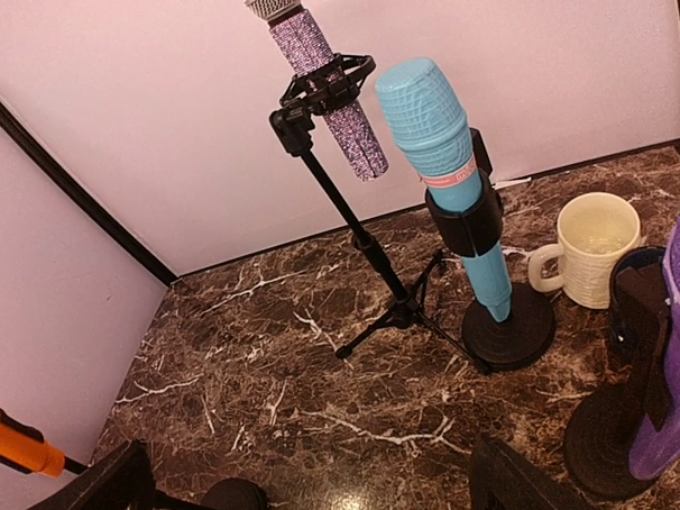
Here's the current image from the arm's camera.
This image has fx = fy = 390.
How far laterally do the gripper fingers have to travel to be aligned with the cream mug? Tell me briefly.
Maybe 31.2 centimeters right.
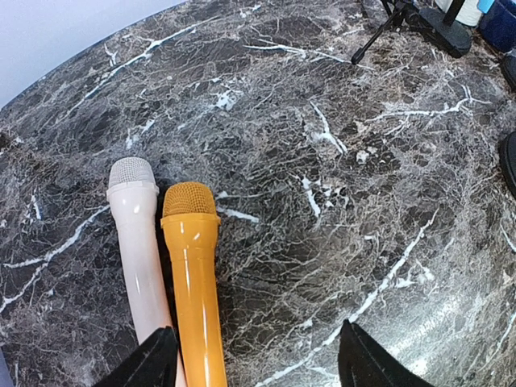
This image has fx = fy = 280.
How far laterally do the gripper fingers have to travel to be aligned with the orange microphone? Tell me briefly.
Maybe 4.9 centimeters left.
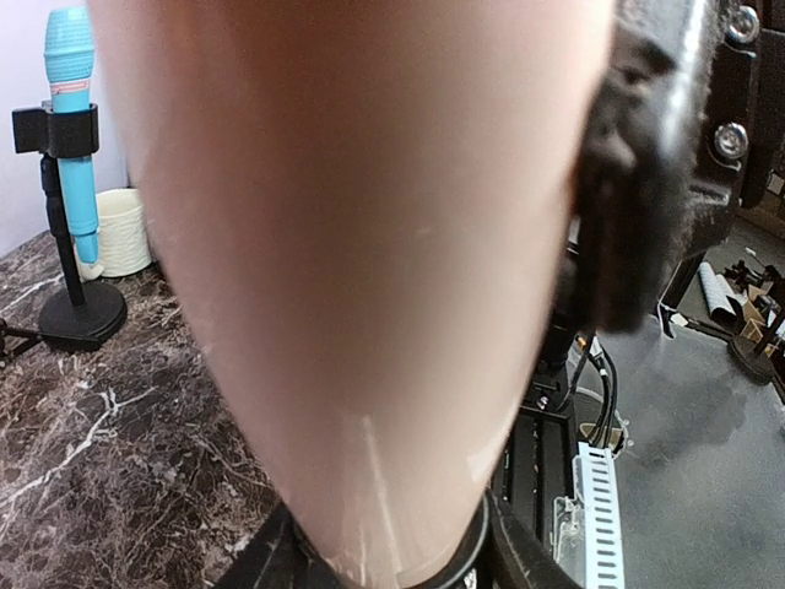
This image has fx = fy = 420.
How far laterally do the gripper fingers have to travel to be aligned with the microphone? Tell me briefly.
Maybe 24.2 centimeters left.
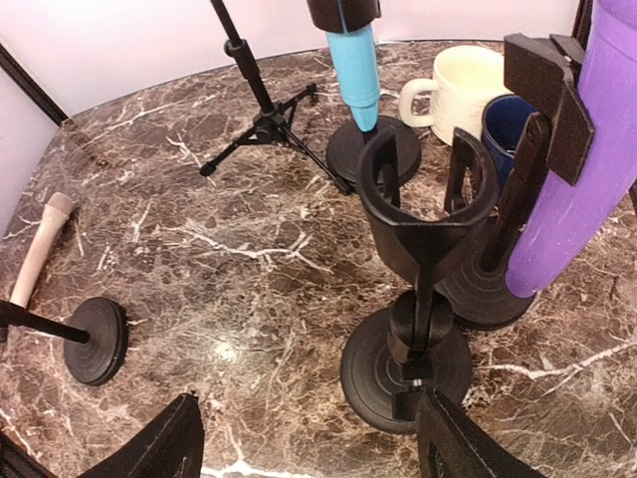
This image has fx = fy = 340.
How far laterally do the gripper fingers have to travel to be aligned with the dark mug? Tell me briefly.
Maybe 19.1 centimeters right.
